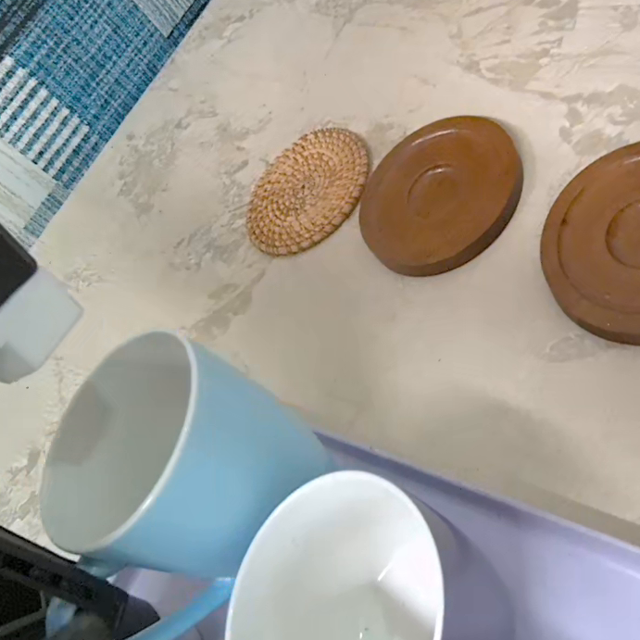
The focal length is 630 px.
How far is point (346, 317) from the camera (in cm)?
39.2
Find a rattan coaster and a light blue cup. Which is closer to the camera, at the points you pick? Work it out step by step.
Rattan coaster: pixel (308, 186), depth ≈ 46.4 cm
Light blue cup: pixel (179, 457), depth ≈ 21.9 cm
Compare the depths: 21.9 < 46.4
Closer: light blue cup
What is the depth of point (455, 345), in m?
0.345
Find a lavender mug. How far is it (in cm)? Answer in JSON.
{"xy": [370, 630], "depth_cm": 28.9}
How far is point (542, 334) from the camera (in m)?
0.323
